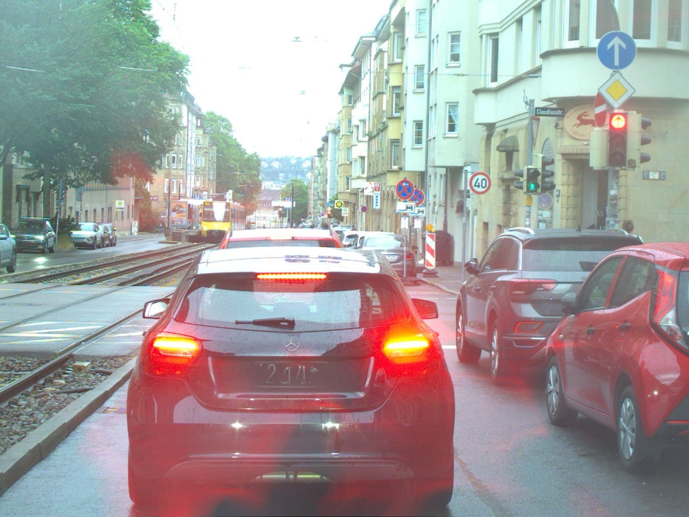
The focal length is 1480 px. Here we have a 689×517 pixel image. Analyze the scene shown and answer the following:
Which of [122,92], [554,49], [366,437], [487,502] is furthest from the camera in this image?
[122,92]

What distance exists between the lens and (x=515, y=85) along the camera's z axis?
46552 mm

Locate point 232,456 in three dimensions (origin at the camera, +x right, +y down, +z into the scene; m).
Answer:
(-0.57, 1.00, 7.51)

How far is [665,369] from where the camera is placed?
356 inches

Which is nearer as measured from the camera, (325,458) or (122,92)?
(325,458)

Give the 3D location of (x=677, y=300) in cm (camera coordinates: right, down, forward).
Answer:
(208, 26, 926)

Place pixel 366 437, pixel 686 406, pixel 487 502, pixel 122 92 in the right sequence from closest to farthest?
pixel 366 437 → pixel 487 502 → pixel 686 406 → pixel 122 92

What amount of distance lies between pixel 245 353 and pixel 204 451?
54cm

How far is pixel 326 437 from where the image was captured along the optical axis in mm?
7550

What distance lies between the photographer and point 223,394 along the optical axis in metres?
7.59

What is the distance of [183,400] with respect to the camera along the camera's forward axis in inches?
299

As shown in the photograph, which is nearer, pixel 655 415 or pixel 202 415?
pixel 202 415

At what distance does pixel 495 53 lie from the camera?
162 feet

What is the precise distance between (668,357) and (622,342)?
0.76 m

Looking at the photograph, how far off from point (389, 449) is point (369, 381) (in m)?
0.36

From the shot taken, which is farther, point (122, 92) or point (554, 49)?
point (122, 92)

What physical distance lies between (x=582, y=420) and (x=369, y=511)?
14.0 feet

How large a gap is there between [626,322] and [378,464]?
289cm

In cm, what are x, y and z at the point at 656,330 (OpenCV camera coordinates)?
(195, 45, 928)

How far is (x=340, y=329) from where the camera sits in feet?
25.1

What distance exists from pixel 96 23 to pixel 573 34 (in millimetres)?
27407

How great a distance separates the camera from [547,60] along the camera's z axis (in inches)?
1635

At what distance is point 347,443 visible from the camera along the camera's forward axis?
24.6 ft
